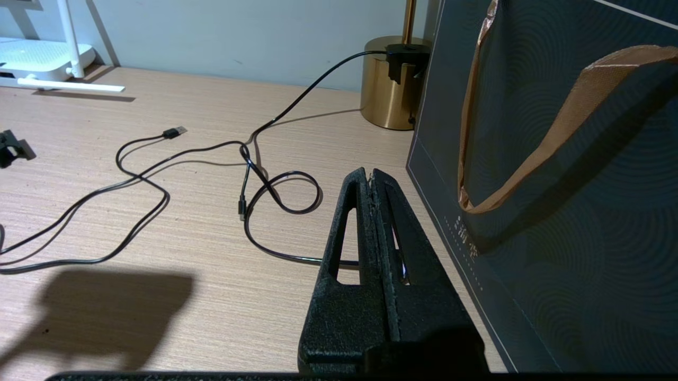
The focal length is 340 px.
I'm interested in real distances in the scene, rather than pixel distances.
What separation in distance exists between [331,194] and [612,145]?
0.294m

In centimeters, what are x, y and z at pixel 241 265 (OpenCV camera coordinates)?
(-9.9, 7.6, 34.6)

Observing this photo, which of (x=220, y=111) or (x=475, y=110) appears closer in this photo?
(x=475, y=110)

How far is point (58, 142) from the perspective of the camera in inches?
19.19

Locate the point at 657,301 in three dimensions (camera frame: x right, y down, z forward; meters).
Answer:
(0.155, 0.054, 0.164)

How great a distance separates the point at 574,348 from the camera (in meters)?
0.215

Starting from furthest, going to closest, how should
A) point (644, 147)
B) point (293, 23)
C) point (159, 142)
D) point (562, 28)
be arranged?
point (293, 23) > point (159, 142) > point (562, 28) > point (644, 147)

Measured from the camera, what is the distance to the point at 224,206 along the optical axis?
408mm

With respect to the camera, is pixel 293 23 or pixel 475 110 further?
pixel 293 23

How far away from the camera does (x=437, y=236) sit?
38.2cm

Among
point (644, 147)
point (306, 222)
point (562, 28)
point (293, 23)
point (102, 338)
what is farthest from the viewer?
point (293, 23)

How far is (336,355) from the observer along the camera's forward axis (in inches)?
2.63

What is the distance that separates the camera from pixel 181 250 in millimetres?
357

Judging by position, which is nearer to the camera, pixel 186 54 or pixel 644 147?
pixel 644 147

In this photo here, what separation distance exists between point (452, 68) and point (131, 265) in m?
0.367

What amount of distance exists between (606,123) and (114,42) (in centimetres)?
79.1

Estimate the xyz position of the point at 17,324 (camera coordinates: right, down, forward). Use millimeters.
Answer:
(-275, 114, 292)

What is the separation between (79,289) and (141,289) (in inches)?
2.23

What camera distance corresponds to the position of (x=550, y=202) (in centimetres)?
22.2

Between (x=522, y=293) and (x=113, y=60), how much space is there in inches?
31.75

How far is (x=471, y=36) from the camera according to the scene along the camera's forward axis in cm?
28.6

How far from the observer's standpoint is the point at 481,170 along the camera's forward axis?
0.285 m

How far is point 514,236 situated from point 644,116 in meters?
0.123
